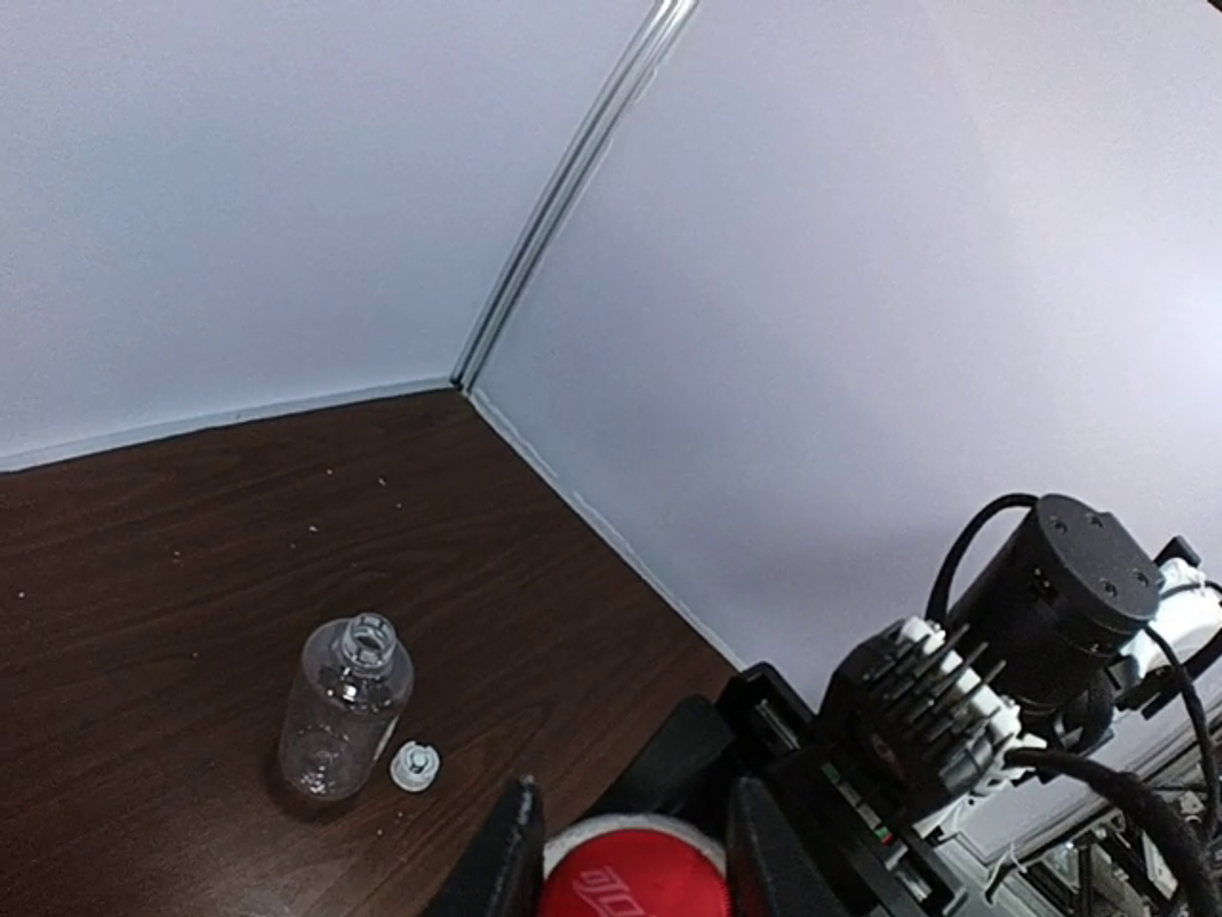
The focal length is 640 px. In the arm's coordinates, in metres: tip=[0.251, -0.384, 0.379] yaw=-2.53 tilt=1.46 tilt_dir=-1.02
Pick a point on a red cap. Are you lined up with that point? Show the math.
Red cap: at (631, 870)
Going straight down, the gripper lands: below the picture
Error right in the picture ≈ -0.002 m
Error up in the picture ≈ -0.012 m (measured parallel to the ground, though from here the point appears above the landing spot)
Picture right, in the arm's axes = (cos(yaw), sin(yaw)) = (cos(-2.53), sin(-2.53)) = (-0.819, -0.574)
Picture up, in the arm's axes = (-sin(yaw), cos(yaw)) = (0.574, -0.819)
Move = error right × picture right + error up × picture up = -0.002 × (-0.819, -0.574) + (-0.012) × (0.574, -0.819) = (-0.005, 0.011) m
New position = tip + move = (0.251, -0.384) + (-0.005, 0.011) = (0.246, -0.373) m
Length of the move = √((-0.005)² + 0.011²) = 0.012 m
Lined up (within 0.02 m)? 0.012 < 0.02, so yes
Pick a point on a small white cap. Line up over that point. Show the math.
Small white cap: at (417, 763)
Going straight down, the gripper lands: below the picture
Error right in the picture ≈ 0.011 m
Error up in the picture ≈ 0.195 m
Picture right, in the arm's axes = (cos(yaw), sin(yaw)) = (cos(-2.53), sin(-2.53)) = (-0.819, -0.574)
Picture up, in the arm's axes = (-sin(yaw), cos(yaw)) = (0.574, -0.819)
Move = error right × picture right + error up × picture up = 0.011 × (-0.819, -0.574) + 0.195 × (0.574, -0.819) = (0.103, -0.166) m
New position = tip + move = (0.251, -0.384) + (0.103, -0.166) = (0.354, -0.550) m
Length of the move = √(0.103² + (-0.166)²) = 0.195 m
Lined up before moving (within 0.02 m)? 0.195 ≥ 0.02, so no
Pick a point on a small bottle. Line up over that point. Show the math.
Small bottle: at (354, 679)
Going straight down, the gripper lands: below the picture
Error right in the picture ≈ -0.052 m
Error up in the picture ≈ 0.160 m
Picture right, in the arm's axes = (cos(yaw), sin(yaw)) = (cos(-2.53), sin(-2.53)) = (-0.819, -0.574)
Picture up, in the arm's axes = (-sin(yaw), cos(yaw)) = (0.574, -0.819)
Move = error right × picture right + error up × picture up = -0.052 × (-0.819, -0.574) + 0.160 × (0.574, -0.819) = (0.134, -0.101) m
New position = tip + move = (0.251, -0.384) + (0.134, -0.101) = (0.385, -0.485) m
Length of the move = √(0.134² + (-0.101)²) = 0.168 m
Lined up before moving (within 0.02 m)? 0.168 ≥ 0.02, so no
